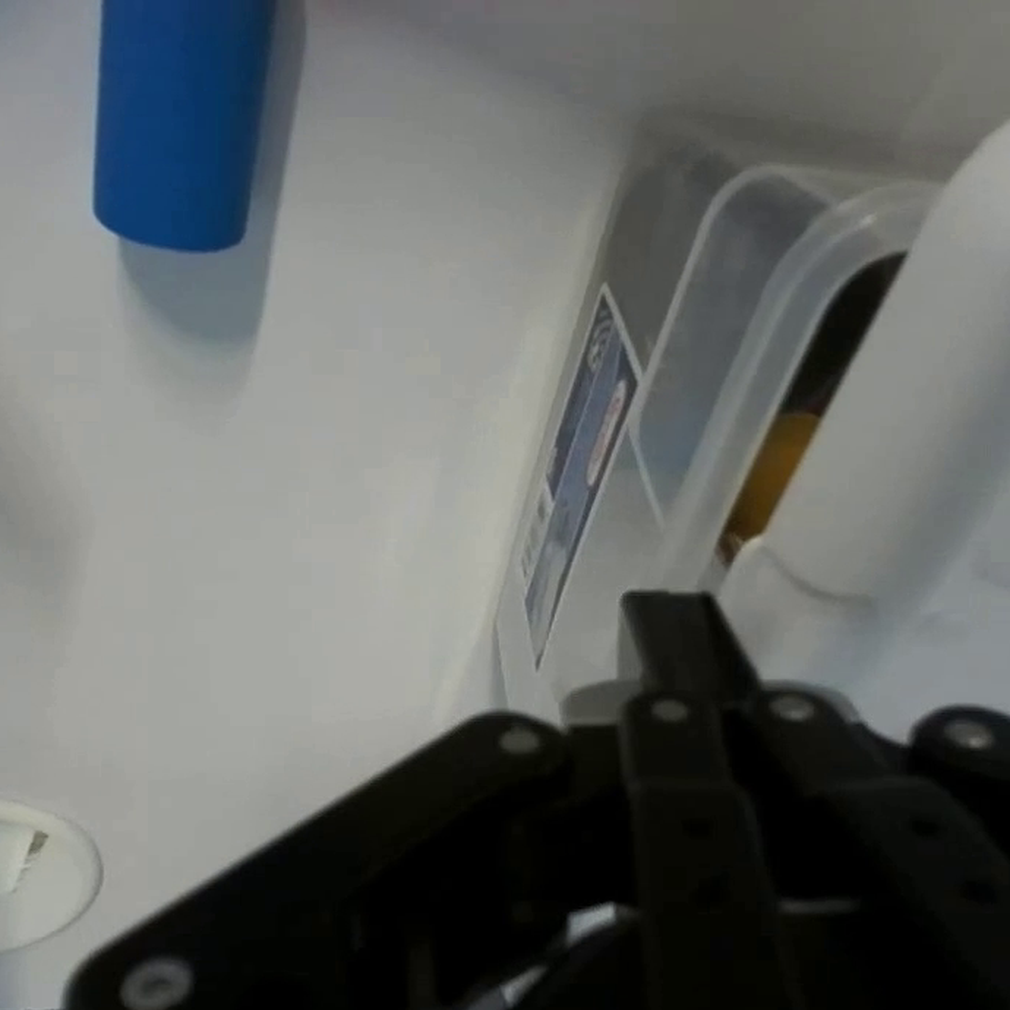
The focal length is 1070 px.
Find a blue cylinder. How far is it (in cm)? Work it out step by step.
Position in the image: (179, 46)
Opposite edges: (98, 118), (260, 127)
Apparent size = sqrt((260 - 98)**2 + (127 - 118)**2) = 162 px
True size ~ 3.0 cm
Depth = focal length * true size / apparent size = 1070 * 3.0 / 162 = 19.8 cm
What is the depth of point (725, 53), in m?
0.239
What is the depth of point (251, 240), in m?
0.241
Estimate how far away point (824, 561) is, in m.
0.156
